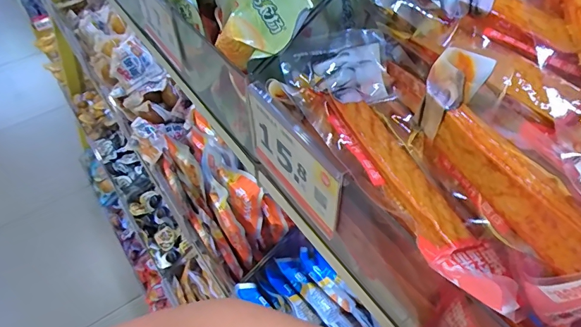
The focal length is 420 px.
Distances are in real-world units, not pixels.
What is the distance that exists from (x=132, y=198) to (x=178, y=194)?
0.41 metres

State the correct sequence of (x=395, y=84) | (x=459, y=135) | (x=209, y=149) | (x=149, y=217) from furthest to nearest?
1. (x=149, y=217)
2. (x=209, y=149)
3. (x=395, y=84)
4. (x=459, y=135)

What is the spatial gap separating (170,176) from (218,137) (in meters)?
0.09

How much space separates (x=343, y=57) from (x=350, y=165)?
7.4cm

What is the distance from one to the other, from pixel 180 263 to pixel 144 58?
0.35 m

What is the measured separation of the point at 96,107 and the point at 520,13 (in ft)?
3.44

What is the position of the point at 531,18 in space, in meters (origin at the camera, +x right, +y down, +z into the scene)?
(0.124, -0.074, 0.215)

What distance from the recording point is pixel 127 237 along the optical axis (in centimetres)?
106.3

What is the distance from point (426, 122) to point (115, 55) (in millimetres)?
555

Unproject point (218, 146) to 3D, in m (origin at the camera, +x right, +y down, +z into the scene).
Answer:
(-0.083, -0.020, 0.485)

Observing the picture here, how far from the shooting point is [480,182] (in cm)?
18.8

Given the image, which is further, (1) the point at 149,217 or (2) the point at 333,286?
(1) the point at 149,217

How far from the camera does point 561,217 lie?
0.16m

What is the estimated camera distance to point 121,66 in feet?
2.06

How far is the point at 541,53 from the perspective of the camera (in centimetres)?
19.5

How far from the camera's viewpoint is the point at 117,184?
90.5 cm

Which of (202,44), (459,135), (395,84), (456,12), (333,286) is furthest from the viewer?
(333,286)

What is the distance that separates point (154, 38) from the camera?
398 mm

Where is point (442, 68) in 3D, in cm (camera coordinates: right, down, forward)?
(7.3, -4.5, 20.1)

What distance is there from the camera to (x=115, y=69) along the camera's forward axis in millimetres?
636

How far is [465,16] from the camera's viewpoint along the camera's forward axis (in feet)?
0.72

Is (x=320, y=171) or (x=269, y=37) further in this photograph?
(x=269, y=37)
